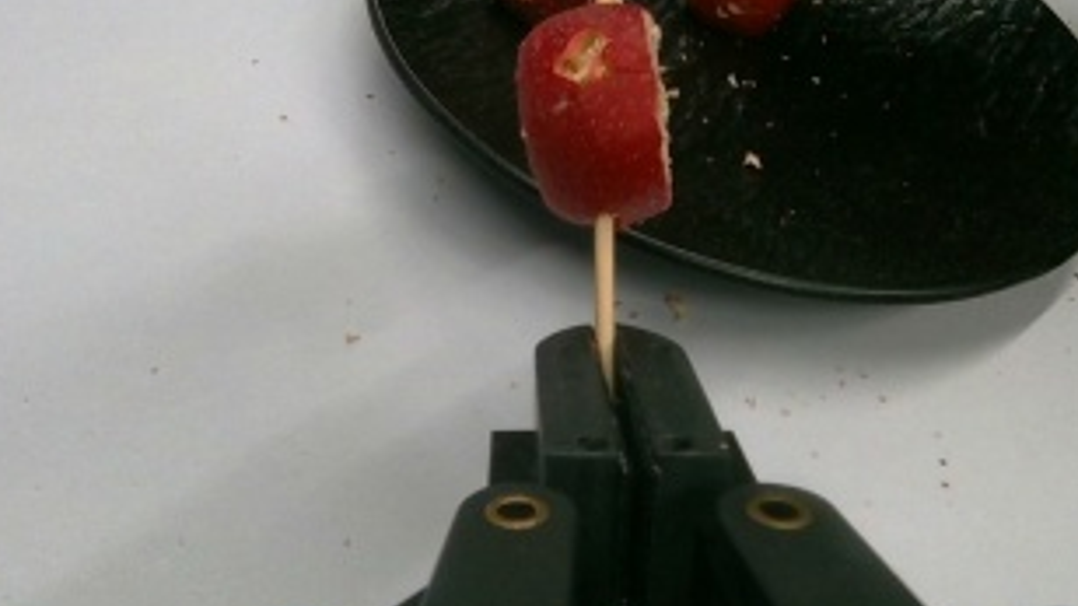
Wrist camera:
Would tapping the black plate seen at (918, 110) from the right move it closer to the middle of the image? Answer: Yes.
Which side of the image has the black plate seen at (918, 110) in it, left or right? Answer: Right.
